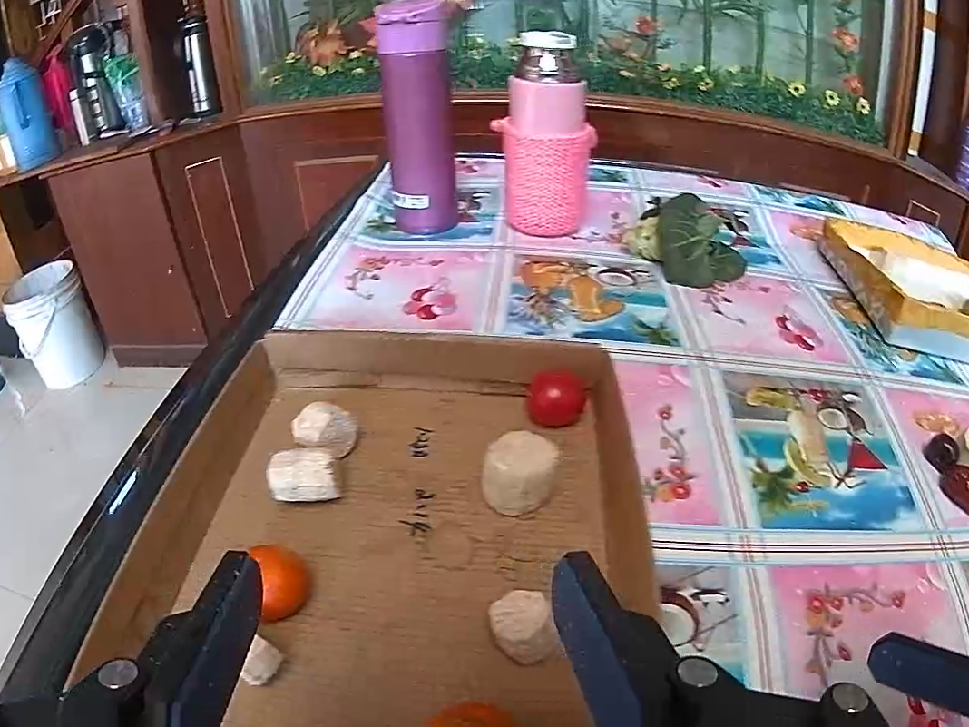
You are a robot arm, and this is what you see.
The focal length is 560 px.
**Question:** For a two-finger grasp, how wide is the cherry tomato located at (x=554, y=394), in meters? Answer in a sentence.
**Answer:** A grasp on the cherry tomato located at (x=554, y=394) requires a jaw opening of about 0.033 meters.

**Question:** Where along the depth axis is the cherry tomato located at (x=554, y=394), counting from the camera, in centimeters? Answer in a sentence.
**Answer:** Measured from the camera, the cherry tomato located at (x=554, y=394) is 29.0 centimeters away.

